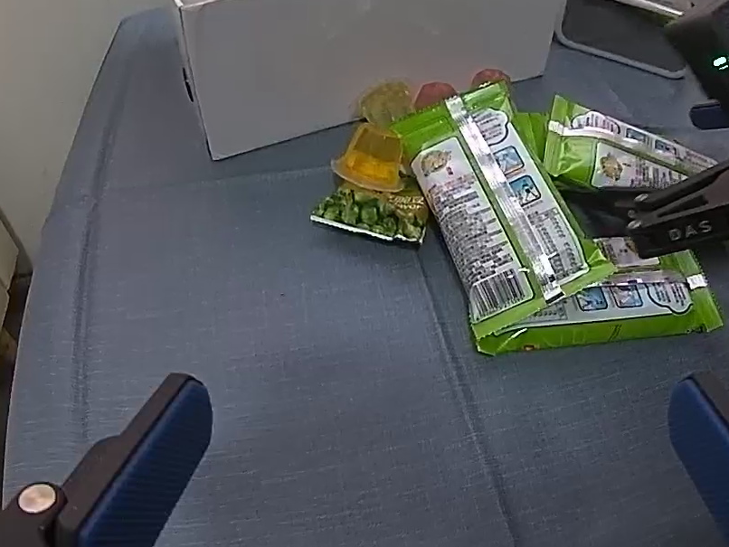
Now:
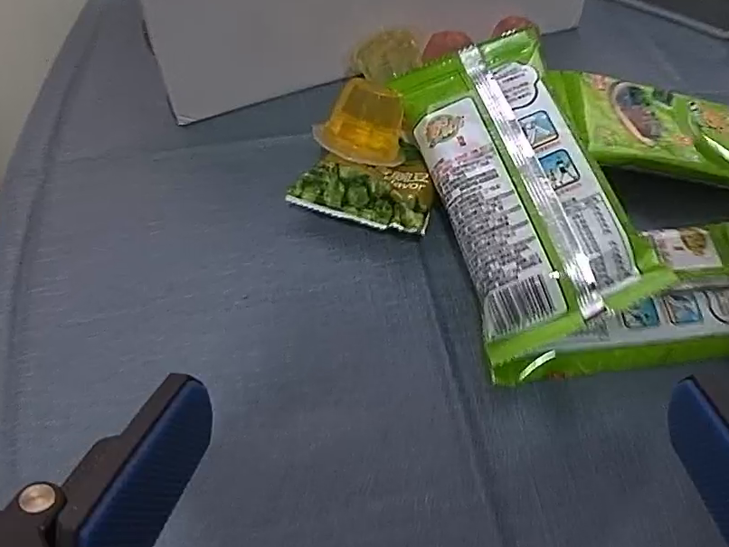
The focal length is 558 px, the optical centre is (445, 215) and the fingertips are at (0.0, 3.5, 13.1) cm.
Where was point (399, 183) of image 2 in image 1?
[401, 204]
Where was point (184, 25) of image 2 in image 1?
[223, 78]
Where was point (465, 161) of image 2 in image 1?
[452, 186]
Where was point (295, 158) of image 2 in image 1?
[316, 186]
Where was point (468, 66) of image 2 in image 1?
[452, 112]
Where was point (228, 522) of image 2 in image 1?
[274, 467]
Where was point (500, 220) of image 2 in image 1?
[480, 230]
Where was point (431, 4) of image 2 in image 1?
[421, 60]
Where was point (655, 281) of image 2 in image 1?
[600, 272]
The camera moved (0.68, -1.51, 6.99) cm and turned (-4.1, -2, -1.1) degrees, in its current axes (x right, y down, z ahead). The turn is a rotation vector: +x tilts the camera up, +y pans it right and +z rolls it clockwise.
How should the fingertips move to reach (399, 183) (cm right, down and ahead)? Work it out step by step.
Match in image 1: (401, 204)
Lens distortion: small
With the camera's turn undone = (401, 204) rotated by (4.1, 2, 1.1) degrees = (421, 163)
Disparity in x = 421 - 399 = 22 px
Pixels from centre = 421 - 445 = -24 px
Depth = (focal length · move right - pixels from centre · move ahead) / disparity = (558 · 0.68 - (-24) · 6.99) / 22 = (379.44 - (-167.76)) / 22 = 547.2 / 22 = 24.9 cm
Right of the camera = (x - centre x) · depth / focal length = (399 - 445) · 24.9 / 558 = -2.1 cm
Down from the camera = (y - centre y) · depth / focal length = (183 - 215) · 24.9 / 558 = -1.4 cm
From the fingertips = (right, down, depth) - fingertips = (-2.1, -1.4, 24.9) - (0.0, 3.5, 13.1) = (-2.1, -4.9, 11.8) cm
If I closed now, would that point be between the fingertips? no
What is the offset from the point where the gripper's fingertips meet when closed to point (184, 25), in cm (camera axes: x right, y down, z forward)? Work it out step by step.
Match in image 1: (223, 78)
Lens distortion: too large to triangulate
Depth by eye ≈ 25.0 cm
Right of the camera ≈ -13.2 cm
Down from the camera ≈ -9.7 cm
From the fingertips = (right, down, depth) - fingertips = (-13.2, -9.7, 25.0) - (0.0, 3.5, 13.1) = (-13.2, -13.2, 11.9) cm
If I closed now, would that point be between the fingertips? no
